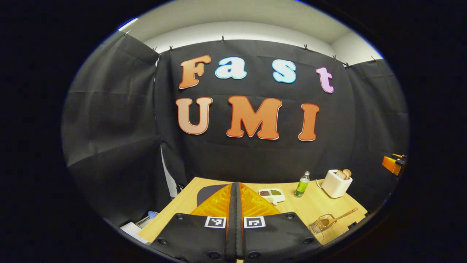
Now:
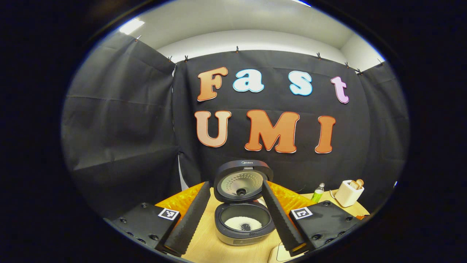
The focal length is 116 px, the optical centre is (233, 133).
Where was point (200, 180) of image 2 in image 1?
[183, 170]
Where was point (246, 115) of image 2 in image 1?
[228, 102]
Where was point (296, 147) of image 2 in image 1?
[279, 133]
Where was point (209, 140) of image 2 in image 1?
[191, 128]
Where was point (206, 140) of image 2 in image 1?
[187, 128]
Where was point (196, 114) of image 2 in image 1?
[177, 101]
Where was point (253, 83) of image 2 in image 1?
[236, 70]
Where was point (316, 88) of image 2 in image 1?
[300, 77]
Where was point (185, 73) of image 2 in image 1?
[168, 62]
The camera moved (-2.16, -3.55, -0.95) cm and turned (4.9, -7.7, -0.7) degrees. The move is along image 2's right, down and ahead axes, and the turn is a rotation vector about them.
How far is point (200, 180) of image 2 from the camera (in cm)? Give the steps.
In image 1: (183, 170)
Lens distortion: too large to triangulate
Depth ≈ 108.0 cm
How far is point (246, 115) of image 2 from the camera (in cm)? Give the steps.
In image 1: (228, 102)
Lens distortion: too large to triangulate
Depth ≈ 80.0 cm
